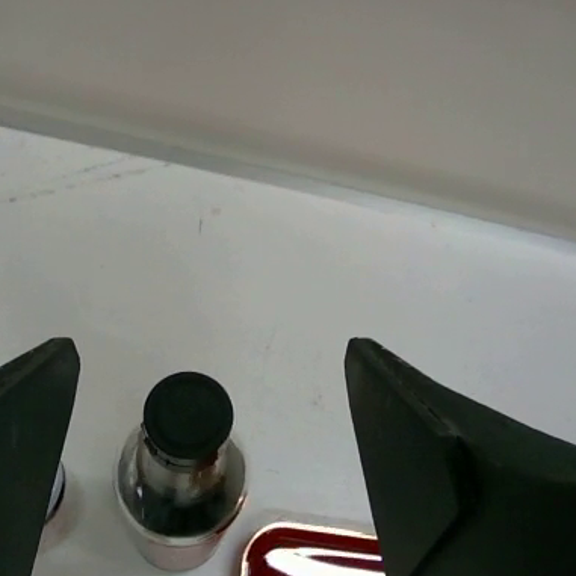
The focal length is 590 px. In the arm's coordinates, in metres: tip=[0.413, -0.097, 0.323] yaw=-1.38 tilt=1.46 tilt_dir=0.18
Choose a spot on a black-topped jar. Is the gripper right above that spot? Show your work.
Black-topped jar: pixel (180, 475)
Going straight down, the gripper lands at: (191, 428)
Offset right in the picture ≈ -0.002 m
Offset up in the picture ≈ -0.010 m
Picture right, in the arm's axes = (cos(yaw), sin(yaw)) = (cos(-1.38), sin(-1.38)) = (0.190, -0.982)
Picture up, in the arm's axes = (-sin(yaw), cos(yaw)) = (0.982, 0.190)
Move = offset right × picture right + offset up × picture up = -0.002 × (0.190, -0.982) + (-0.010) × (0.982, 0.190) = (-0.010, 0.000) m
New position = tip + move = (0.413, -0.097) + (-0.010, 0.000) = (0.403, -0.097) m
Distance to move = √((-0.010)² + 0.000²) = 0.010 m
Lined up (within 0.02 m)? 0.010 < 0.02, so yes
